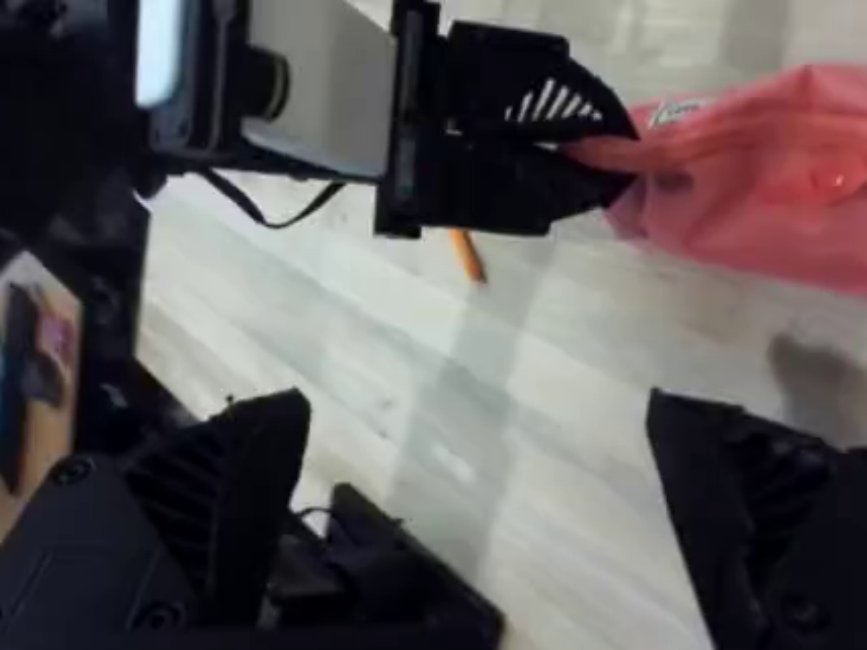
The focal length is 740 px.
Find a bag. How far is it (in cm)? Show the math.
Position in the image: (791, 189)
Opposite edges: (821, 287), (852, 66)
Span in pixels = √((852 − 821)² + (287 − 66)²) = 223 px
Real span ≈ 9.3 cm
Distance from the camera = focal length × real span ÷ span in pixels = 740 × 9.3 ÷ 223 = 30.9 cm
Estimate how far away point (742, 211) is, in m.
0.330
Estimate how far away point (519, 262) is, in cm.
49.2
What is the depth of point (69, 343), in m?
1.272
